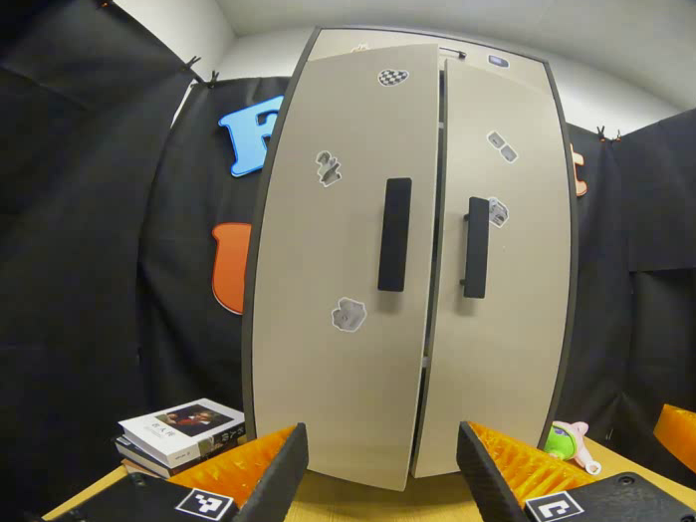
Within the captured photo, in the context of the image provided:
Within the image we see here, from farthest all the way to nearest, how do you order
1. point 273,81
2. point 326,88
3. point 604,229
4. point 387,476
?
1. point 273,81
2. point 604,229
3. point 326,88
4. point 387,476

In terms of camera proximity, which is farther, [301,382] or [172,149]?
[172,149]

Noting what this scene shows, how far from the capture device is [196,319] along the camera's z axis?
0.798 metres

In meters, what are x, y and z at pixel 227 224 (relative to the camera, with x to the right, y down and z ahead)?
(-0.353, -0.125, 0.880)

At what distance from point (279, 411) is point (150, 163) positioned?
88.5cm

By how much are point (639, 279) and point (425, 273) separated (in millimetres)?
998

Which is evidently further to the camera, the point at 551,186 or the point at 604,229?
the point at 604,229

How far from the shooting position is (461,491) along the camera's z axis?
1.274ft

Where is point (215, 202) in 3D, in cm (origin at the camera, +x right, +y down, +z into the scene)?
(-40.0, -20.3, 88.7)

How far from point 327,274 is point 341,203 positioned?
9.8 centimetres

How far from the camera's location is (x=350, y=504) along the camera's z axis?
1.221 feet

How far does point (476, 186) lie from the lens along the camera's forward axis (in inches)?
13.70

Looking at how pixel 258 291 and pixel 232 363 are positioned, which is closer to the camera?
pixel 258 291

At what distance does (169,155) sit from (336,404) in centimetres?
97.4

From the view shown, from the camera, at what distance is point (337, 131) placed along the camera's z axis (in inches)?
15.86

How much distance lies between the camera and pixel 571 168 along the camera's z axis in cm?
38.6

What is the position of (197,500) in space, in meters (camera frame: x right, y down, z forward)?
(-0.050, 0.077, 0.061)

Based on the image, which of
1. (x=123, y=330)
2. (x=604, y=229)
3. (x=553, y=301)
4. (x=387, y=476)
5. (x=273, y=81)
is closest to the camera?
(x=387, y=476)

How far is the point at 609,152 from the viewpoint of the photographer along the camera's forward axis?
84.3 centimetres

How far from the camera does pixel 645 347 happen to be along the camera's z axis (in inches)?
26.87

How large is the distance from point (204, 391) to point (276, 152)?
29.16 inches

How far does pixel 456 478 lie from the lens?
431 millimetres

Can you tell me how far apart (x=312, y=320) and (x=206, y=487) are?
0.981 feet
